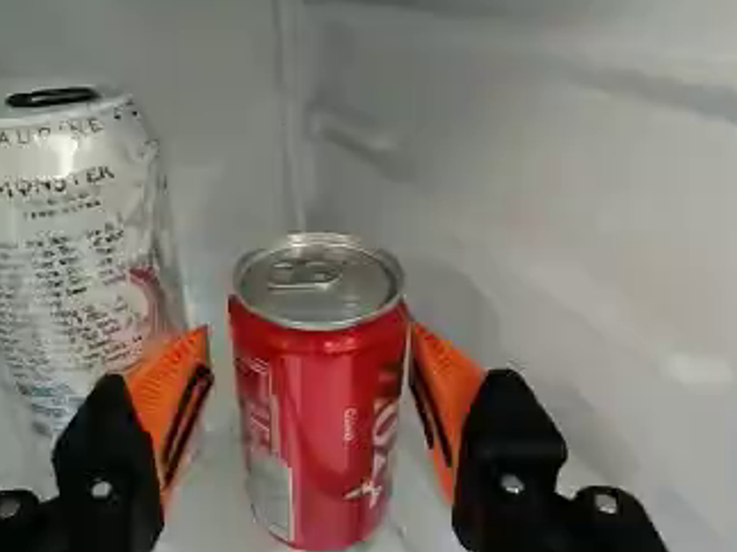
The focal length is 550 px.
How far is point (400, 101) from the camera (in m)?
0.270
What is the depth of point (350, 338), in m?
0.156
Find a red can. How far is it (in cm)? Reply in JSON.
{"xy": [320, 320], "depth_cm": 15.6}
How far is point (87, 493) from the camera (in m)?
0.118
